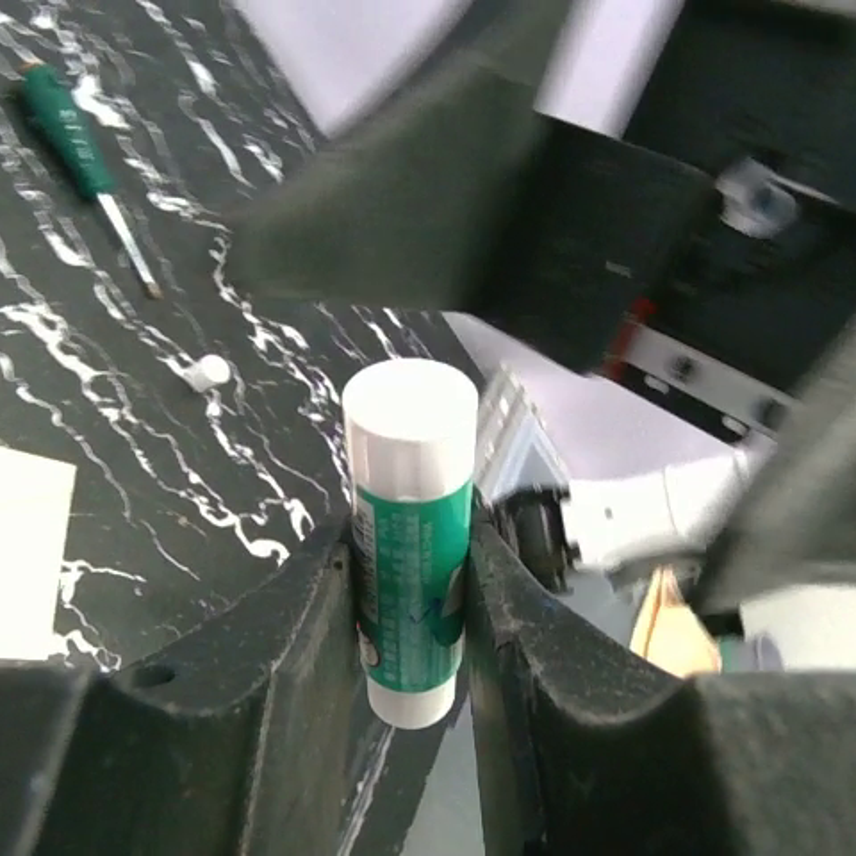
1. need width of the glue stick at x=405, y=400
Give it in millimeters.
18 mm
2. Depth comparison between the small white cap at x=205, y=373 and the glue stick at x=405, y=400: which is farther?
the small white cap
